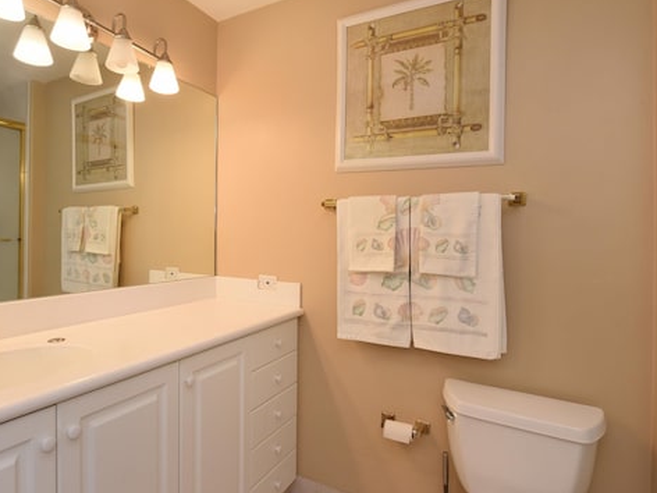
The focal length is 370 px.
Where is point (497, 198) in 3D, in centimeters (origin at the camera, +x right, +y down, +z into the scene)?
(58, -17, 131)

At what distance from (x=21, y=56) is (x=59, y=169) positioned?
15.0 inches

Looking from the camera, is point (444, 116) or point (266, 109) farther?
point (266, 109)

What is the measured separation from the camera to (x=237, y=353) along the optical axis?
133 cm

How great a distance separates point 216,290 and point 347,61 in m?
1.30

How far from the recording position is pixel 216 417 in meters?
1.24

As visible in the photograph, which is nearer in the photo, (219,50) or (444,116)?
(444,116)

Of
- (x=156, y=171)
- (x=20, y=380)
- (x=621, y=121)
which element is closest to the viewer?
(x=20, y=380)

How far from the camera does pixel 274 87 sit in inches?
69.3

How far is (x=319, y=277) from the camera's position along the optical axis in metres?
1.69

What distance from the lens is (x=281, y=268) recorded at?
1766 mm

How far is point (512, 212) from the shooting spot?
1.36 metres

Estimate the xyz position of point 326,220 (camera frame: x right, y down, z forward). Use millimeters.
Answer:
(-16, -120, 1665)

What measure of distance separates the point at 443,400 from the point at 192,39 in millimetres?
2006

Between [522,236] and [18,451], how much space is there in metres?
1.55

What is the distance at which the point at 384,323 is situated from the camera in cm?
148

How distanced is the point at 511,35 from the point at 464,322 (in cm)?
105

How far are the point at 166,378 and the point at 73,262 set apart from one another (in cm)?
66

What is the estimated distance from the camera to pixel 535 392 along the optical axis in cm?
135

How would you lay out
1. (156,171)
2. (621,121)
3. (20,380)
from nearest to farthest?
1. (20,380)
2. (621,121)
3. (156,171)

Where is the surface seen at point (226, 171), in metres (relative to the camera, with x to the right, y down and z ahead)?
(-0.55, -0.40, 1.91)

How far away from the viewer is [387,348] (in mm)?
1571

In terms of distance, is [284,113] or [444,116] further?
[284,113]
